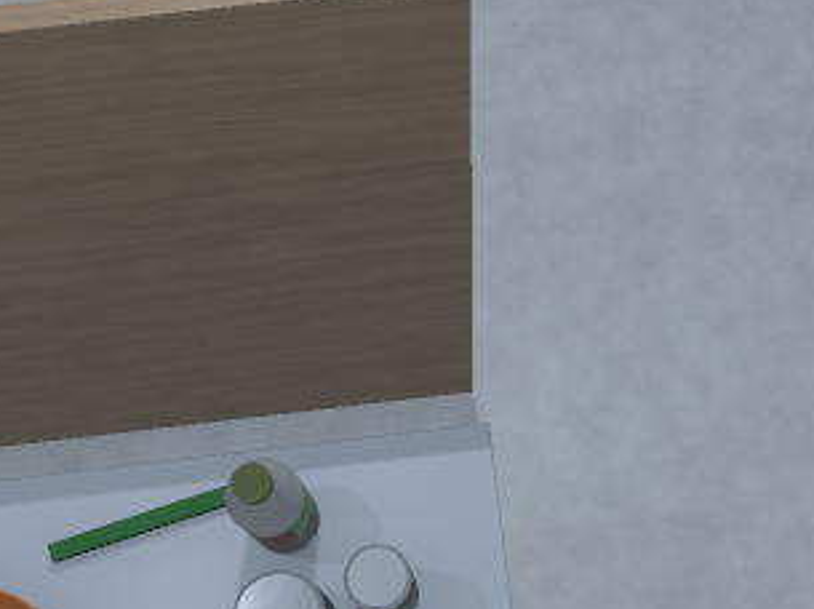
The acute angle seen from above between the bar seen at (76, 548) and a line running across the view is 18 degrees.
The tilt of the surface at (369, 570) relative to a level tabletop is 1 degree.
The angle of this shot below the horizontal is 72 degrees.
